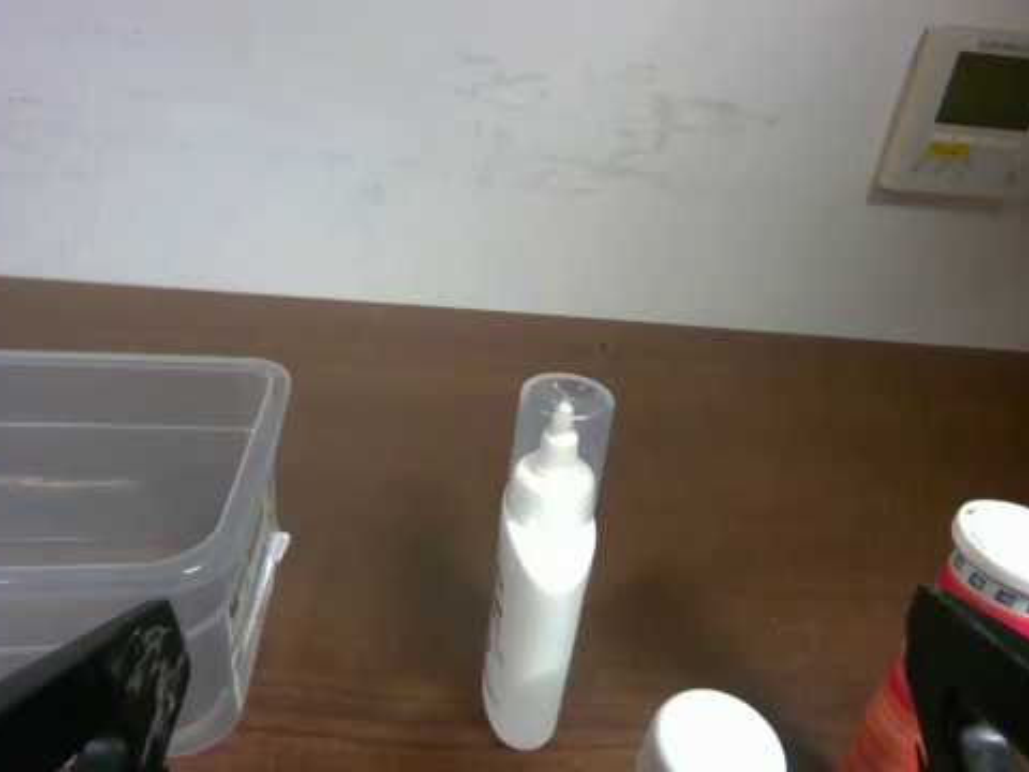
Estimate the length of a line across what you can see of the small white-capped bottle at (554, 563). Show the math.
Actual size ≈ 2.9 cm
Endpoints: (498, 556), (589, 568)
Size in pixels = √((589 − 498)² + (568 − 556)²) = 92 px
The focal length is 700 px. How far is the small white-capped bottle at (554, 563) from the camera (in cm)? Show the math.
Distance from the camera = focal length × actual size ÷ size in pixels = 700 × 2.9 ÷ 92 = 22.1 cm
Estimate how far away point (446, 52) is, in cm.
52.4
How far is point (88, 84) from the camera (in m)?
0.52
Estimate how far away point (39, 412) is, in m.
0.30
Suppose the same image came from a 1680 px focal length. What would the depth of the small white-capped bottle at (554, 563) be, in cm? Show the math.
Distance from the camera = focal length × actual size ÷ size in pixels = 1680 × 2.9 ÷ 92 = 53.0 cm
